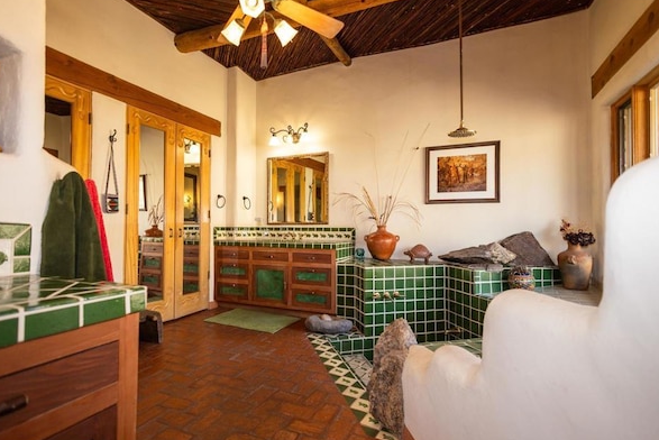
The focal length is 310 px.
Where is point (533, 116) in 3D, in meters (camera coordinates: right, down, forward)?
(2.26, -1.15, 3.51)

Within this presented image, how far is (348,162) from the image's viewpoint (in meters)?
4.30

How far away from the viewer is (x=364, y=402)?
6.48 ft

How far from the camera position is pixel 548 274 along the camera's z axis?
10.0 ft

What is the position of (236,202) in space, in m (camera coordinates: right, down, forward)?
(-1.33, -0.25, 4.46)

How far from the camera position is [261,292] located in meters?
3.97

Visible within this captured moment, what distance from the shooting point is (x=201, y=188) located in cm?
407

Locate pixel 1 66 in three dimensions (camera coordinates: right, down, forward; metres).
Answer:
(-1.37, -0.64, 1.31)

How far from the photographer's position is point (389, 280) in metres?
3.18

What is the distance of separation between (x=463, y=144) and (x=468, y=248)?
1246mm

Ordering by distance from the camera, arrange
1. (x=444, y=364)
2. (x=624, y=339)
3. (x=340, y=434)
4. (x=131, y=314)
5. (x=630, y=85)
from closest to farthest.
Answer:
(x=624, y=339), (x=131, y=314), (x=444, y=364), (x=340, y=434), (x=630, y=85)

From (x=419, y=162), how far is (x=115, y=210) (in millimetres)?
3382

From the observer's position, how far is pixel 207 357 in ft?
8.47

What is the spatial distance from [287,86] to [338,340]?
12.0 feet

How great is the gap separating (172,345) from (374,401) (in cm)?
199

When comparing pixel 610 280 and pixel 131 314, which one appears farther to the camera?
pixel 131 314

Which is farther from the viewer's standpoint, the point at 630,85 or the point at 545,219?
the point at 545,219

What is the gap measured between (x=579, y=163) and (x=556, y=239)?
837 millimetres

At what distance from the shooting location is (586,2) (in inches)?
130

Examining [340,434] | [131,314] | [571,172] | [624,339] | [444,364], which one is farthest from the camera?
[571,172]

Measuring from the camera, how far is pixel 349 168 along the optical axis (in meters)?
4.30

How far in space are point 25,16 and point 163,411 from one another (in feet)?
6.71

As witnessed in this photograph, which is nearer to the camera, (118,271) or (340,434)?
(340,434)
